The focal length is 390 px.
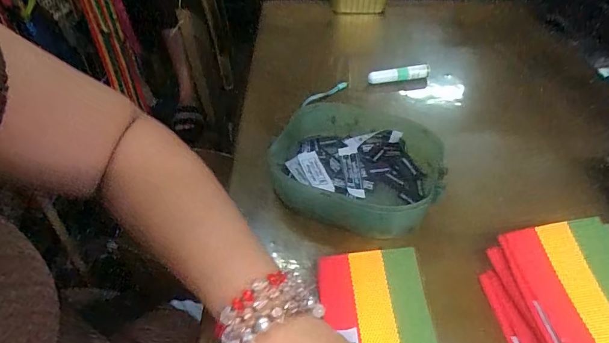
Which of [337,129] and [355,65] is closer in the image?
[337,129]

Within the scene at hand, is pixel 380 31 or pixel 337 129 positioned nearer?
pixel 337 129

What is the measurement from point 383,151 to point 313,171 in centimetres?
8.5

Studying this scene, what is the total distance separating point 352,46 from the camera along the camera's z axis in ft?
2.719

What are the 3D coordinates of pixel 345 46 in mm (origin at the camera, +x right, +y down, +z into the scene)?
(86, -265, 822)

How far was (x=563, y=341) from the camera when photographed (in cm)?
27.2

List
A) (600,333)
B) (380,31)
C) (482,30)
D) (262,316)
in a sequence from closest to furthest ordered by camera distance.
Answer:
1. (262,316)
2. (600,333)
3. (380,31)
4. (482,30)

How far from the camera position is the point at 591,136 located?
44.1 cm

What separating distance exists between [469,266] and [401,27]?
1.877 feet

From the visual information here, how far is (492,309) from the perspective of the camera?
0.314 metres

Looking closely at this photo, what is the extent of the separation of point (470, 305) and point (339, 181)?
0.162m

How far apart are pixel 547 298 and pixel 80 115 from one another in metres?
0.368

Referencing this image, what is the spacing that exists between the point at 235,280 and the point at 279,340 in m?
0.055

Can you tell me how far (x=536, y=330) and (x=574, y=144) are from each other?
0.250m

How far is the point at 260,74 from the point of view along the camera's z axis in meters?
1.028

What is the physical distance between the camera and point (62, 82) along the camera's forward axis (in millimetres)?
275

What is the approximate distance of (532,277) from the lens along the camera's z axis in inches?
11.93

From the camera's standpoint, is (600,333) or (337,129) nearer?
(600,333)

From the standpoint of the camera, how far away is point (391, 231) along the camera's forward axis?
0.350m

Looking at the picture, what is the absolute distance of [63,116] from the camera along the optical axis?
0.275m

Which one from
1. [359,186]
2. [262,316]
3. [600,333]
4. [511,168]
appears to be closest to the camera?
[262,316]

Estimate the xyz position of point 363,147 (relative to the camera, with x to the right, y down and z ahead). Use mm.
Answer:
(66, -27, 436)

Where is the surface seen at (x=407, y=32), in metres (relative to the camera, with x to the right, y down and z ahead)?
(0.209, -0.280, 0.784)
